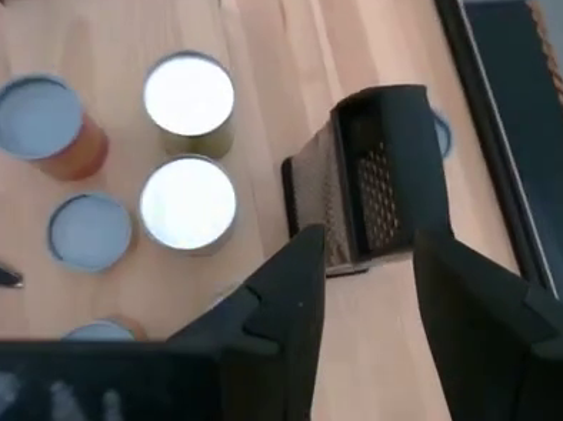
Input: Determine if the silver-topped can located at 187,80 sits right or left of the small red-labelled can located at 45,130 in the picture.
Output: right
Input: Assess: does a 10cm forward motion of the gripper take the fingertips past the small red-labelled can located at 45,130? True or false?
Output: false
